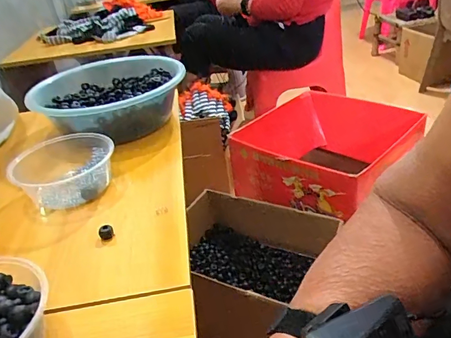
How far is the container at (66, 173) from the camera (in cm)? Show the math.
Opposite edges: (6, 176), (114, 149)
True size ~ 16.3 cm
Size in pixels = sqrt((114 - 6)**2 + (176 - 149)**2) = 111 px
Focal length ~ 410 px
Depth = focal length * true size / size in pixels = 410 * 16.3 / 111 = 60.2 cm
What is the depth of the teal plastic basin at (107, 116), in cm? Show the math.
Opposite edges: (24, 97), (183, 79)
True size ~ 29.4 cm
Size in pixels = sqrt((183 - 24)**2 + (97 - 79)**2) = 160 px
Depth = focal length * true size / size in pixels = 410 * 29.4 / 160 = 75.3 cm
